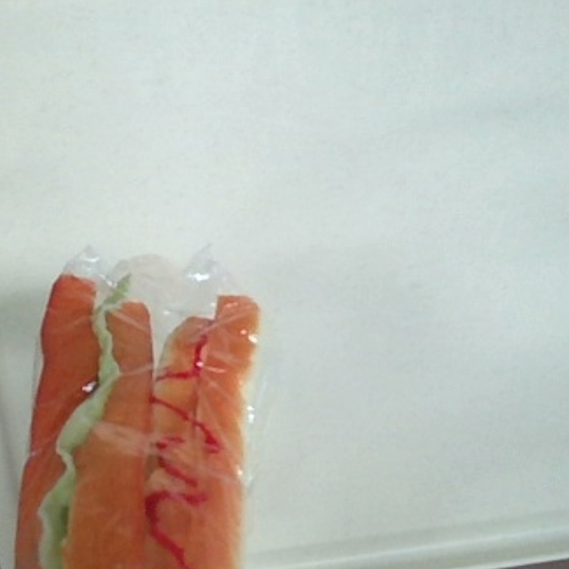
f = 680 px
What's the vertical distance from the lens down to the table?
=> The lens's height over the table is 28 cm.
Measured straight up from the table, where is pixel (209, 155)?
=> Pixel (209, 155) is 0 cm above the table.
